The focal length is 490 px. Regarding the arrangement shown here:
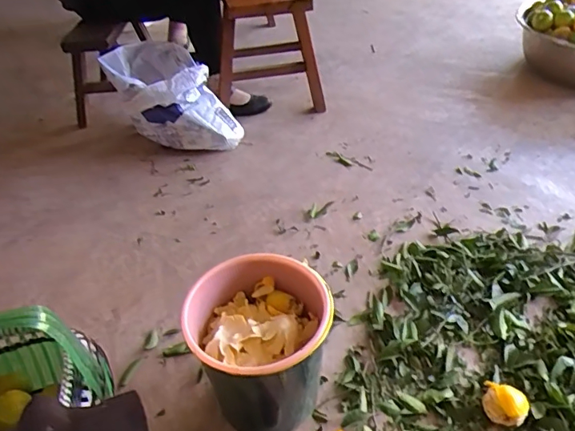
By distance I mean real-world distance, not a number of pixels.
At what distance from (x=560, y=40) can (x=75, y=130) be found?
1625 mm

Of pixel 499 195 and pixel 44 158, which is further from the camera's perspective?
pixel 44 158

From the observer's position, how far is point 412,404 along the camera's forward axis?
33.07 inches

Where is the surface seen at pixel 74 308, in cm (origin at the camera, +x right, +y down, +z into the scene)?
(-45.3, 19.7, 104.2)

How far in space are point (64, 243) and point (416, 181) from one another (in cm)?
91.3

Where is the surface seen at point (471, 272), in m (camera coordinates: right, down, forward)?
(0.391, 0.122, 1.041)

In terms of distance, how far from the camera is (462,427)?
0.811m

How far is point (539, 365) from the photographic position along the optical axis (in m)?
0.873

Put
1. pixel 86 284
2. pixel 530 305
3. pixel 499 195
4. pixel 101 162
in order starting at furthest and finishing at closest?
pixel 101 162 > pixel 499 195 > pixel 86 284 > pixel 530 305

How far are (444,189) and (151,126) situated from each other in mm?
838

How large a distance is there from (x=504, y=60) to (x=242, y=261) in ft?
5.294

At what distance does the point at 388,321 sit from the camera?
966 mm

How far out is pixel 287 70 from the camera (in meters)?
1.586

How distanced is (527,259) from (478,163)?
395mm

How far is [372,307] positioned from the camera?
1006 millimetres

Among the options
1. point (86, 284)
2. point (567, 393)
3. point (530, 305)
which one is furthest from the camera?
point (86, 284)

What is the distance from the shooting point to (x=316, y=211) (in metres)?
1.253

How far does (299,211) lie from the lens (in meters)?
1.258

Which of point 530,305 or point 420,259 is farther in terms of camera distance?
point 420,259

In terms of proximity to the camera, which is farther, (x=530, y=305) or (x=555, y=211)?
(x=555, y=211)

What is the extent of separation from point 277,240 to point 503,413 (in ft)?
1.983

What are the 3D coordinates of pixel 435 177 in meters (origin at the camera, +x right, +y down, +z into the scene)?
(0.402, -0.104, 1.332)

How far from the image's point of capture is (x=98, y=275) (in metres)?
1.108
